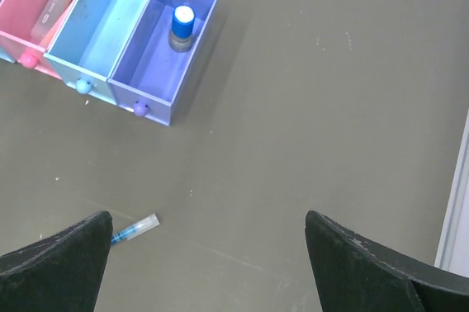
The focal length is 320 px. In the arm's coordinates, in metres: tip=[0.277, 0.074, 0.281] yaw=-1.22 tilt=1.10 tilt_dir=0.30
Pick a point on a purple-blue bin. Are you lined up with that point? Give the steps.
Purple-blue bin: at (147, 80)
Going straight down, the gripper lands at: (188, 237)
Offset right in the picture ≈ -0.061 m
Offset up in the picture ≈ 0.206 m
Picture right, in the arm's axes = (cos(yaw), sin(yaw)) = (cos(-1.22), sin(-1.22)) = (0.344, -0.939)
Picture up, in the arm's axes = (-sin(yaw), cos(yaw)) = (0.939, 0.344)
Move = offset right × picture right + offset up × picture up = -0.061 × (0.344, -0.939) + 0.206 × (0.939, 0.344) = (0.172, 0.128) m
Goal = tip + move = (0.277, 0.074) + (0.172, 0.128) = (0.449, 0.202) m
Distance to move = √(0.172² + 0.128²) = 0.214 m
Lined up (within 0.02 m)? 0.214 ≥ 0.02, so no
